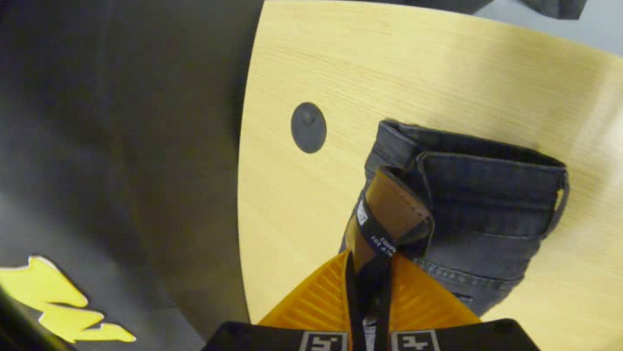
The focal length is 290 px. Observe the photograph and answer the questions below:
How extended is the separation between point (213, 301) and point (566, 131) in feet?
2.516

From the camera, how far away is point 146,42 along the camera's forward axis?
269mm

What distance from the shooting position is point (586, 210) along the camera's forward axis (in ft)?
0.404

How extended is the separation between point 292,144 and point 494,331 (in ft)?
0.995

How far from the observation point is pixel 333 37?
253mm

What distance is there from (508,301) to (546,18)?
3.002ft

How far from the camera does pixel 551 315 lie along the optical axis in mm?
148

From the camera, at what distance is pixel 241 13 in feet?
1.026

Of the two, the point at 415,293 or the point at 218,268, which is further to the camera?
the point at 218,268

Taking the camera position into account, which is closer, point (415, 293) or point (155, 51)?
point (415, 293)

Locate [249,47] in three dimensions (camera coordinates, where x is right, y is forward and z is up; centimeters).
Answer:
(-9.3, 35.3, 19.4)

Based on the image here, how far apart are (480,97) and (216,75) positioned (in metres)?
0.326

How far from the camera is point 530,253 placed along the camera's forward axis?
0.141 m

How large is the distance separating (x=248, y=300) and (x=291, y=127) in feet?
1.779

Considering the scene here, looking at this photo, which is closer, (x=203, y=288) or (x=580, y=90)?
(x=580, y=90)

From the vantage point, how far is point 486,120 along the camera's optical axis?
0.550ft

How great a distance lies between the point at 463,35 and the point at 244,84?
0.309 metres

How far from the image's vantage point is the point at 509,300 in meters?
0.179

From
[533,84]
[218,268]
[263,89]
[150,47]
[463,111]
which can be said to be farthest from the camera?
[218,268]

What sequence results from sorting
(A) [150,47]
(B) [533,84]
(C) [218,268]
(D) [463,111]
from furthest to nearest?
1. (C) [218,268]
2. (A) [150,47]
3. (D) [463,111]
4. (B) [533,84]

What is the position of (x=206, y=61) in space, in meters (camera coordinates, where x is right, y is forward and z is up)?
(-0.145, 0.333, 0.161)

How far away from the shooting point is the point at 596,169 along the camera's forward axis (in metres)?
0.114

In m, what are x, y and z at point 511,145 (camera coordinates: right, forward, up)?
(0.130, 0.153, 0.018)
